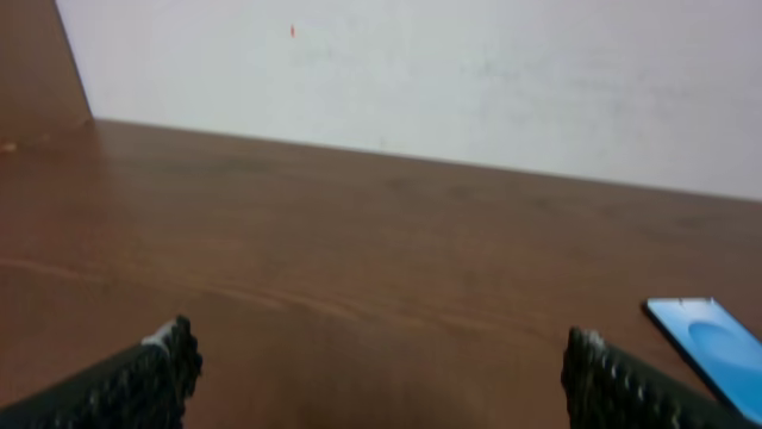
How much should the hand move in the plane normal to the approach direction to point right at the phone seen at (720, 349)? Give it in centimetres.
You'd move 27.9cm right and 16.7cm down.
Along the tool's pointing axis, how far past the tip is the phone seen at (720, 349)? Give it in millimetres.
Around 165mm to go.
